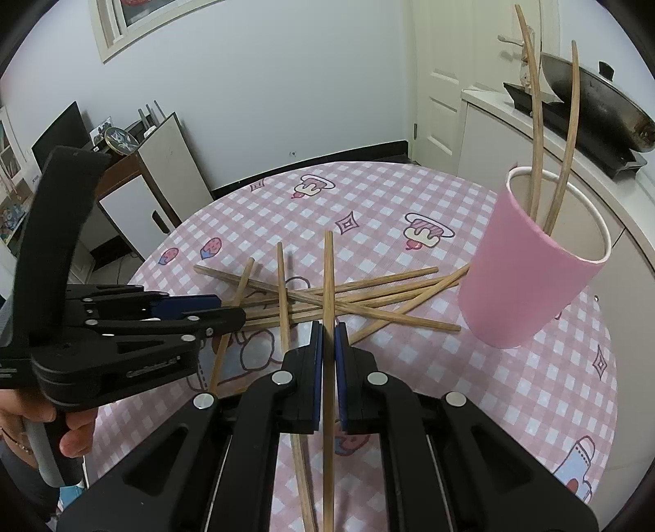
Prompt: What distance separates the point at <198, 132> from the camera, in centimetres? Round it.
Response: 117 centimetres, roughly.

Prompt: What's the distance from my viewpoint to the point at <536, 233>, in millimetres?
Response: 84 millimetres.

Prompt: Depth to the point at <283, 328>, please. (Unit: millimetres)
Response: It's roughly 182 millimetres from the lens.

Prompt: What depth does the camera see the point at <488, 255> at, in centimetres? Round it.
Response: The depth is 13 centimetres.

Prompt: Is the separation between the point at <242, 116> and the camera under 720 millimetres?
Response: no

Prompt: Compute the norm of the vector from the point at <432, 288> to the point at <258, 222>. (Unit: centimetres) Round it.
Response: About 20 centimetres, straight-line.

